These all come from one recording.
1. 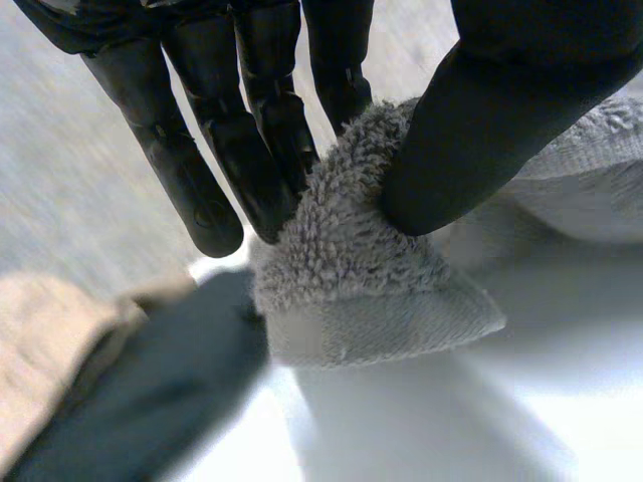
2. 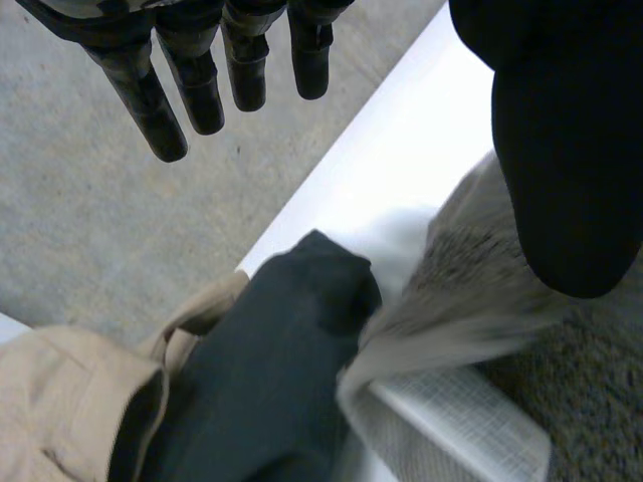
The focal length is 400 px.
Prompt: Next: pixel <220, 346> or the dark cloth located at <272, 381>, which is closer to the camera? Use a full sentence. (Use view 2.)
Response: Comparing pixel <220, 346> with the dark cloth located at <272, 381>, the nearer to the camera is the dark cloth located at <272, 381>.

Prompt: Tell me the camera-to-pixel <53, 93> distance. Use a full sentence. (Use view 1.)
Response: Pixel <53, 93> appears at a camera distance of 54.9cm.

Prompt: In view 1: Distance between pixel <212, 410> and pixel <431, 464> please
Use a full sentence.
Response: A string stretched from pixel <212, 410> to pixel <431, 464> would measure 12.7cm.

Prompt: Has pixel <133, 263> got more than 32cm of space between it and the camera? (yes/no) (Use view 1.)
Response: Yes

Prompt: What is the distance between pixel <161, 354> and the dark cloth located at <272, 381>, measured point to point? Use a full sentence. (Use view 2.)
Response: Going straight from pixel <161, 354> to the dark cloth located at <272, 381> covers 12.6cm.

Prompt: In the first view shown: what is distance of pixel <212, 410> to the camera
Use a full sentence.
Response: From where the picture was taken, pixel <212, 410> is about 22.5cm away.

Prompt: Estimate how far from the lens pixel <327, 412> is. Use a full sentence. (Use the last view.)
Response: In camera coordinates, pixel <327, 412> has a depth of 14.4cm.

